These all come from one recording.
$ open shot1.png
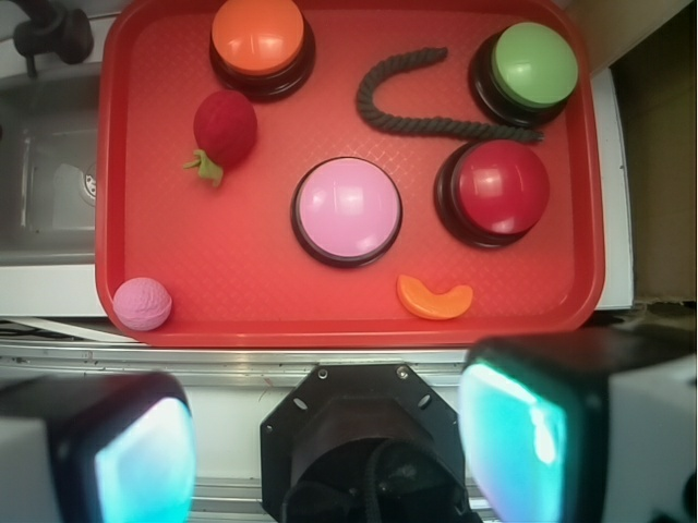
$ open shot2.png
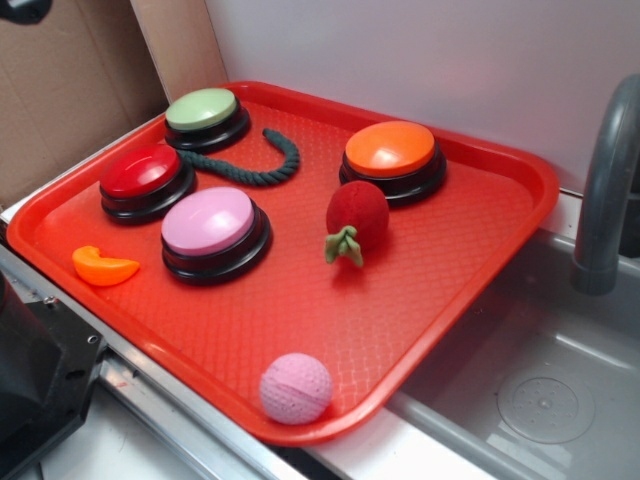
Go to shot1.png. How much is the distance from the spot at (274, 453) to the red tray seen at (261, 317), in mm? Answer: 103 millimetres
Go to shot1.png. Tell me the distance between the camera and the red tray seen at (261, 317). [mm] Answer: 289 millimetres
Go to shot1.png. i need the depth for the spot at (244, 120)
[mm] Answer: 262 millimetres
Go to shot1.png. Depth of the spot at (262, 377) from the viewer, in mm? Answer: 285 millimetres
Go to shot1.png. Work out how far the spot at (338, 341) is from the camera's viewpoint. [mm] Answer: 280 millimetres
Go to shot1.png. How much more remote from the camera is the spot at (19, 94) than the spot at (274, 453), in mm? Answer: 43 millimetres
